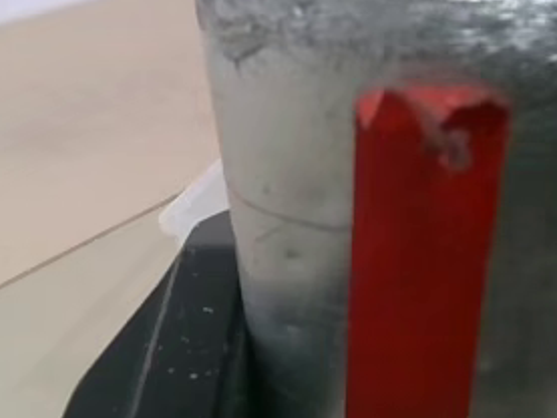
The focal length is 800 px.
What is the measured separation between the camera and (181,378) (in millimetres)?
64

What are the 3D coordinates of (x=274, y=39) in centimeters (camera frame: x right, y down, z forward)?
(0.0, -1.2, 5.7)

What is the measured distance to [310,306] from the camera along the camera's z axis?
62 millimetres

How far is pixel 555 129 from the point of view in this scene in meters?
0.053

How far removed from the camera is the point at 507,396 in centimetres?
6.1

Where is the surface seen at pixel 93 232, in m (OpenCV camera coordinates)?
(-0.079, 0.010, 0.352)

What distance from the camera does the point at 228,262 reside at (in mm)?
76

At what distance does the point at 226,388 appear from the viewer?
64 mm

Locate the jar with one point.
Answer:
[483, 216]

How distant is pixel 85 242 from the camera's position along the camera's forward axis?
34.6 centimetres

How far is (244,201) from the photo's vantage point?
6.4 cm

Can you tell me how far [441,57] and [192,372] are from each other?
3.2 cm
